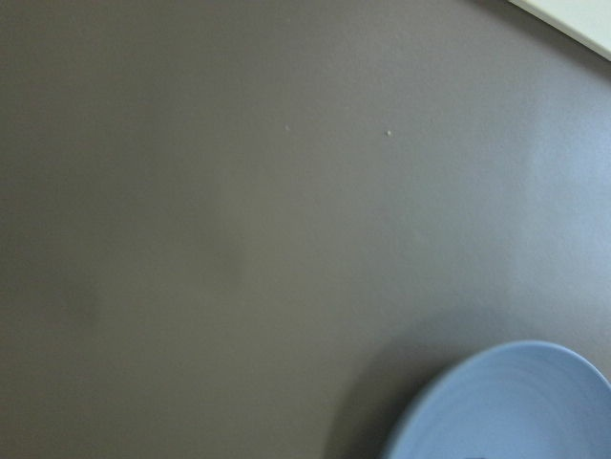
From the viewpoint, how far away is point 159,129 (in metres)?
0.221

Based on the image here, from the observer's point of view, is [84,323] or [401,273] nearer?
[84,323]

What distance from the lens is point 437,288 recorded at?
27.8cm

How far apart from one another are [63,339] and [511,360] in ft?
0.841

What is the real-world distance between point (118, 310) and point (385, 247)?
14.9cm

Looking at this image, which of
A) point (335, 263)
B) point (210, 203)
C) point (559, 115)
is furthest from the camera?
point (559, 115)

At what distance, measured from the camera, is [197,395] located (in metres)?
0.223

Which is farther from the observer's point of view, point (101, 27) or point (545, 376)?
point (545, 376)

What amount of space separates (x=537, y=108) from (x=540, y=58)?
0.120ft

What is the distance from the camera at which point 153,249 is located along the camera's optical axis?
0.219 m

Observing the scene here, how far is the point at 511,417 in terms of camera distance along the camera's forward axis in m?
0.292

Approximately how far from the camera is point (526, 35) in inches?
12.20

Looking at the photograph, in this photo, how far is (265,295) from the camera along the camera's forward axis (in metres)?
0.237

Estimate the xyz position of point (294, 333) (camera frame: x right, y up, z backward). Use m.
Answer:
(-0.006, -0.055, -0.243)

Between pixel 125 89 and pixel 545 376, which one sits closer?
pixel 125 89

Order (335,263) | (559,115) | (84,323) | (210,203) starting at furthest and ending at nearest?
(559,115) > (335,263) > (210,203) > (84,323)

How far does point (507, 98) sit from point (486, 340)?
164mm

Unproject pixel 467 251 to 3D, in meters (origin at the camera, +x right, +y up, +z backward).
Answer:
(0.104, -0.012, -0.287)

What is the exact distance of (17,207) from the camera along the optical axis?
19.9 cm

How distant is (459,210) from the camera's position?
0.936ft

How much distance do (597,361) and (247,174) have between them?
0.293m

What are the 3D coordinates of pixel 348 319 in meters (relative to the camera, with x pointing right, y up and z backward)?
(0.025, -0.050, -0.255)

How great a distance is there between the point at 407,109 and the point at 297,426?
0.195m
